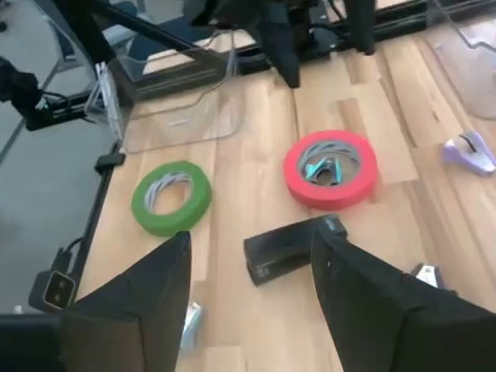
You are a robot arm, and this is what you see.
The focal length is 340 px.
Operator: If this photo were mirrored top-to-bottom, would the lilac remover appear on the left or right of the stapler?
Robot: right
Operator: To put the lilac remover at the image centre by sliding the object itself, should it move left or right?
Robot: left
